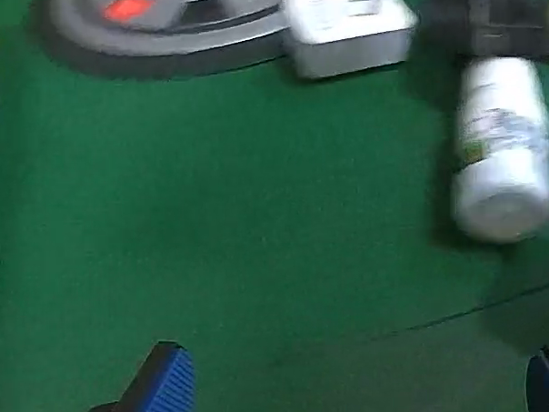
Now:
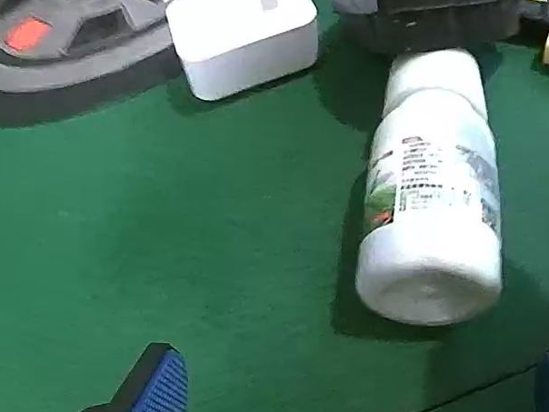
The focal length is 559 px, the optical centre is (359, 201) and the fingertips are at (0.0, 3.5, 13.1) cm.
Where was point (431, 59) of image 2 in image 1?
[503, 62]
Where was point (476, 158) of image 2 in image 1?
[541, 126]
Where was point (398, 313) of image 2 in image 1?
[482, 226]
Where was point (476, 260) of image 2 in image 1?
[543, 190]
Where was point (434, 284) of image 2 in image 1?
[515, 203]
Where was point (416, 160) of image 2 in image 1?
[502, 122]
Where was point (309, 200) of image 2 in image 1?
[402, 157]
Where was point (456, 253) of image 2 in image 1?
[532, 182]
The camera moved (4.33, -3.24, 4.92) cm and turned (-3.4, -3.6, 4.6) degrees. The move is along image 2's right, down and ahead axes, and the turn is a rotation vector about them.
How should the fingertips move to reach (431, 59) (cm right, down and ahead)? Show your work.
Same point in image 1: (503, 62)
Lens distortion: small
Without the rotation = (503, 62) rotated by (3.4, 3.6, -4.6) degrees = (531, 10)
Disparity in x = 531 - 431 = 100 px
Pixels from centre = 531 - 359 = 172 px
Depth = (focal length · move right - pixels from centre · move ahead) / disparity = (559 · 4.33 - 172 · 4.92) / 100 = (2420.47 - 846.24) / 100 = 1574.23 / 100 = 15.7 cm
Right of the camera = (x - centre x) · depth / focal length = (431 - 359) · 15.7 / 559 = 2.0 cm
Down from the camera = (y - centre y) · depth / focal length = (59 - 201) · 15.7 / 559 = -4.0 cm
From the fingertips = (right, down, depth) - fingertips = (2.0, -4.0, 15.7) - (0.0, 3.5, 13.1) = (2.0, -7.5, 2.6) cm
Is that point where the fingertips would close? no
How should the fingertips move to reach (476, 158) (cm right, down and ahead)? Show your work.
Same point in image 1: (541, 126)
Lens distortion: too large to triangulate
Depth by eye ≈ 13.5 cm
Right of the camera = (x - centre x) · depth / focal length = (476 - 359) · 13.5 / 559 = 2.8 cm
Down from the camera = (y - centre y) · depth / focal length = (158 - 201) · 13.5 / 559 = -1.0 cm
From the fingertips = (right, down, depth) - fingertips = (2.8, -1.0, 13.5) - (0.0, 3.5, 13.1) = (2.8, -4.5, 0.4) cm
Is that point where the fingertips would close? no
